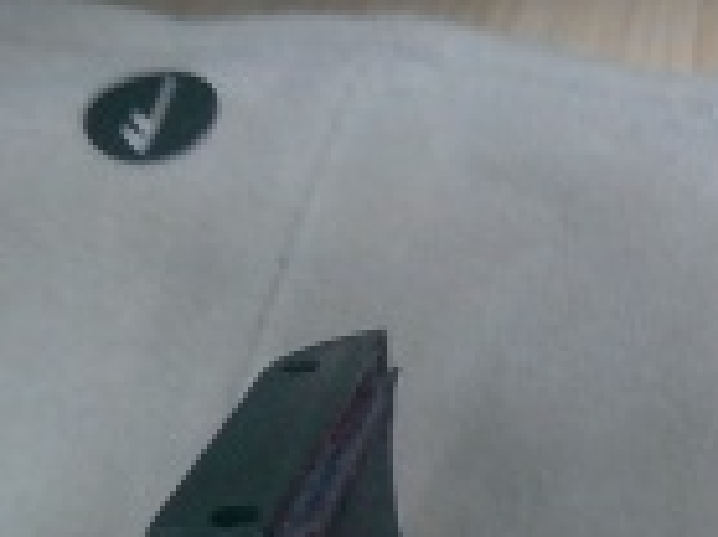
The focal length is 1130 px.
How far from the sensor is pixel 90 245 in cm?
11.4

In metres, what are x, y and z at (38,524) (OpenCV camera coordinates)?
(-0.030, 0.025, 0.112)

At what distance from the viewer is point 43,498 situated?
113 mm

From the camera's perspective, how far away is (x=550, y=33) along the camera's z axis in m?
0.182

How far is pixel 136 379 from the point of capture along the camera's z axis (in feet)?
0.366

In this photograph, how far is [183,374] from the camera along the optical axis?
0.363ft

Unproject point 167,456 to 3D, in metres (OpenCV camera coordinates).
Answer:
(-0.018, 0.018, 0.111)

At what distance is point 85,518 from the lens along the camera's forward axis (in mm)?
112

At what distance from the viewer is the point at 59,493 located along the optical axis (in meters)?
0.112

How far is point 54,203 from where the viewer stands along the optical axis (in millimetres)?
116

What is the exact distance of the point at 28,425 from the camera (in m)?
0.114
